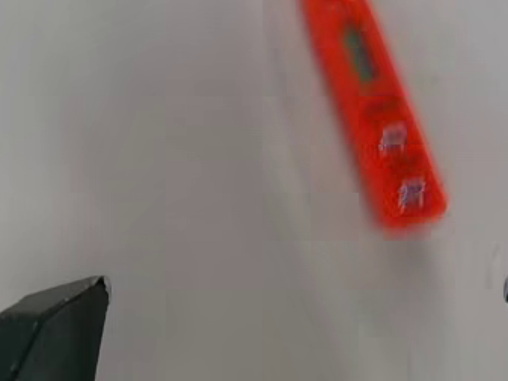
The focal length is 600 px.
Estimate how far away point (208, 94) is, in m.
0.15
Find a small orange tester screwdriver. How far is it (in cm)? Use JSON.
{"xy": [404, 190], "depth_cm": 14.8}
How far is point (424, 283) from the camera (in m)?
0.15
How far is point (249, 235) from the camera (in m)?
0.15
